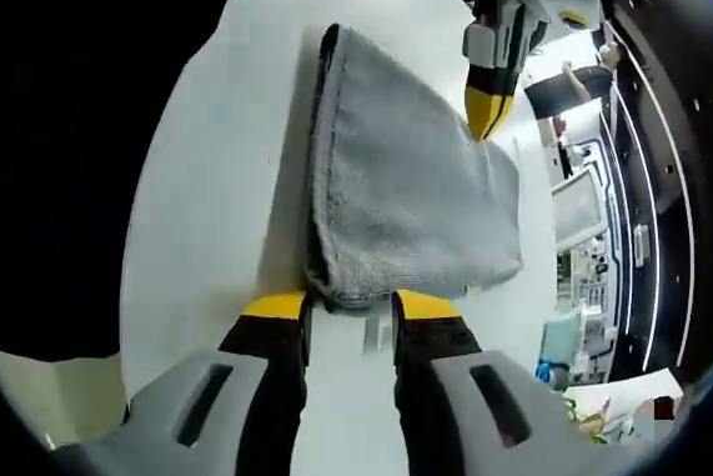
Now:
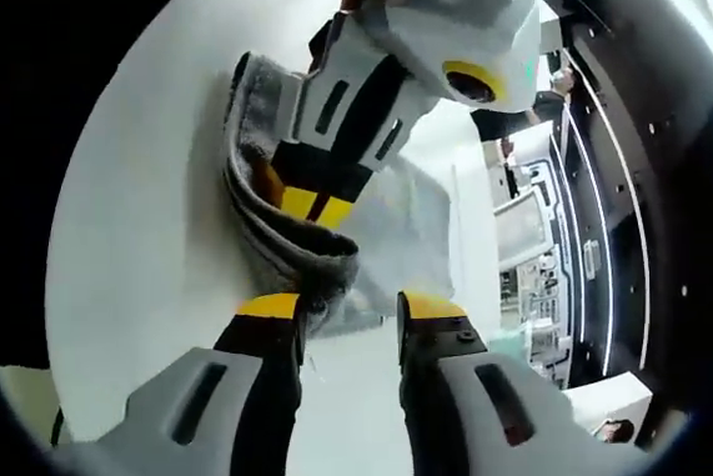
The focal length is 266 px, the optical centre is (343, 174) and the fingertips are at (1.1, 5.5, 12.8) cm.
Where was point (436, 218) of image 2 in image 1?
[508, 190]
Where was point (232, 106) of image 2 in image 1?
[326, 75]
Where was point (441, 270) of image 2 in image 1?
[514, 244]
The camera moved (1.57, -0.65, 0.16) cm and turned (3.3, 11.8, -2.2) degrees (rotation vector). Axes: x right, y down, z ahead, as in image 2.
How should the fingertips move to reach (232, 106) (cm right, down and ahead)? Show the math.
Same point in image 1: (326, 75)
Lens distortion: too large to triangulate
Estimated depth ≈ 14.2 cm
Right of the camera ≈ -6.5 cm
Down from the camera ≈ -4.0 cm
Offset = (right, down, depth) - fingertips = (-6.5, -4.0, 14.2) - (1.1, 5.5, 12.8) = (-7.6, -9.5, 1.4) cm
Between the fingers? no
